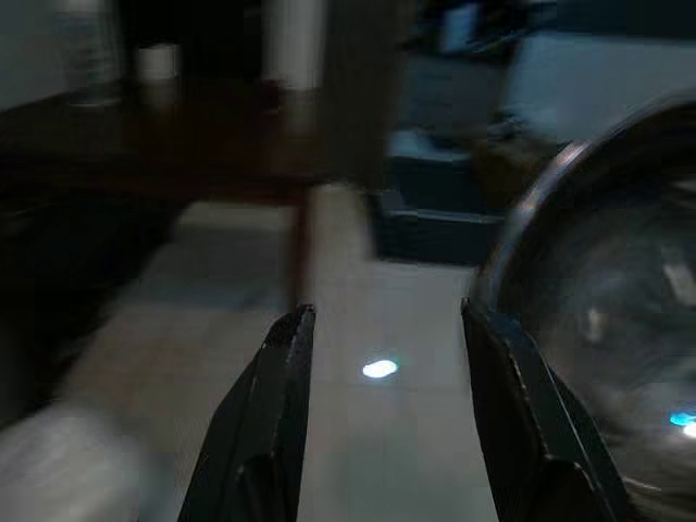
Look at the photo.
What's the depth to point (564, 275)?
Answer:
15.7 cm
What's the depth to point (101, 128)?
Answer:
93.2 cm
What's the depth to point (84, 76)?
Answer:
109.6 cm
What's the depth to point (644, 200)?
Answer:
16.1 cm
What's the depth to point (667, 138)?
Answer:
15.9 cm
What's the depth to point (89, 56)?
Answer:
106.6 cm
